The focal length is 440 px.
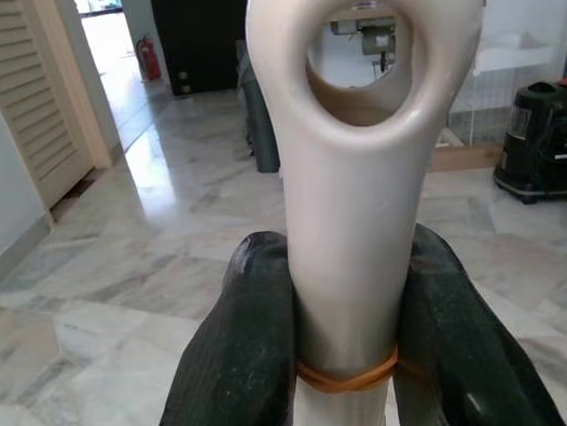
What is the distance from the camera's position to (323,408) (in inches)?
3.51

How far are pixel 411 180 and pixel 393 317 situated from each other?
0.99 inches

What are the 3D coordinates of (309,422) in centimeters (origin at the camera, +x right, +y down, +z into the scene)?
(0.6, 4.5, 9.4)

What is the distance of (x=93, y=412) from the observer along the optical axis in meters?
1.05

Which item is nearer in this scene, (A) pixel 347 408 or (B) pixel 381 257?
(B) pixel 381 257

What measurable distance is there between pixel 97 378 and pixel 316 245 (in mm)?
1255

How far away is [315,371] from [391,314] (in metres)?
0.02

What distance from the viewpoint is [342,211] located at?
63mm

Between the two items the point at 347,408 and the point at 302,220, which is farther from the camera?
the point at 347,408

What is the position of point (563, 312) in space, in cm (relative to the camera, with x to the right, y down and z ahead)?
(74.3, 26.4, 112.1)

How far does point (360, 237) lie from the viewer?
0.210 feet

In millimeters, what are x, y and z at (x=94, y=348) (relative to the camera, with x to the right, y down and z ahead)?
(-528, 381, 1247)

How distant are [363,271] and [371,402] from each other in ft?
0.14

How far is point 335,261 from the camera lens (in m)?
0.07

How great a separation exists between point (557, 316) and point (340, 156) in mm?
1297

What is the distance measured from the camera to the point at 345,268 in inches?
2.62

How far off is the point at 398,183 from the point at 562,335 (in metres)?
1.24

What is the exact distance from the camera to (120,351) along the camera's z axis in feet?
4.01

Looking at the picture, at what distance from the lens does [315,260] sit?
0.07 metres

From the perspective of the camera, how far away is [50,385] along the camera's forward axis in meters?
1.15
